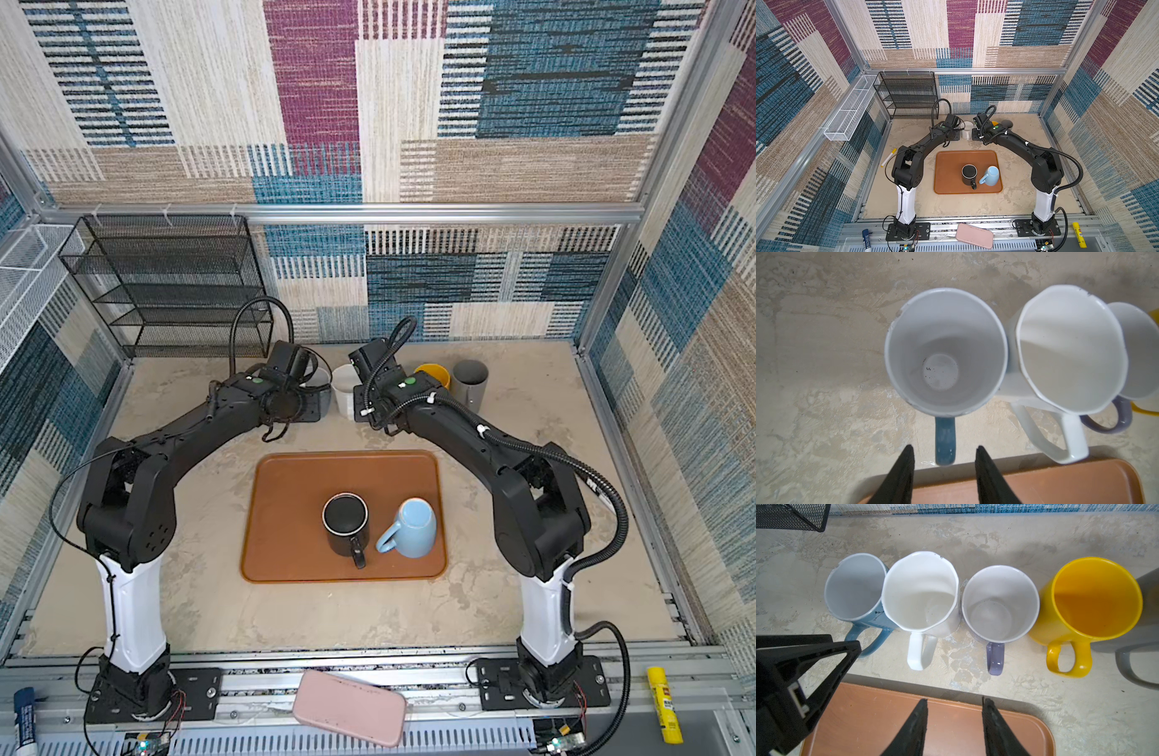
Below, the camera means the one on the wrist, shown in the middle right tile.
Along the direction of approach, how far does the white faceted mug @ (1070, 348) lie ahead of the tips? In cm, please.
5.9 cm.
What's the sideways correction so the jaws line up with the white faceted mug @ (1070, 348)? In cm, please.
10.9 cm right.
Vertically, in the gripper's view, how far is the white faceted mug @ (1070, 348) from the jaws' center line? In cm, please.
5.0 cm up.
